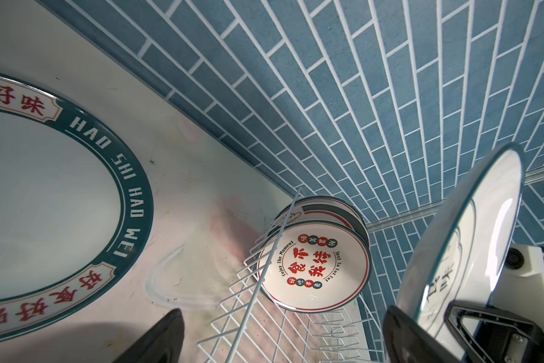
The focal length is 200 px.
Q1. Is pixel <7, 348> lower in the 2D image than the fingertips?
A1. yes

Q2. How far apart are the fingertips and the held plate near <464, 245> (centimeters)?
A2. 15.0 centimeters

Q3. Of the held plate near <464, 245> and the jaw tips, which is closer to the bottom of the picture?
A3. the jaw tips

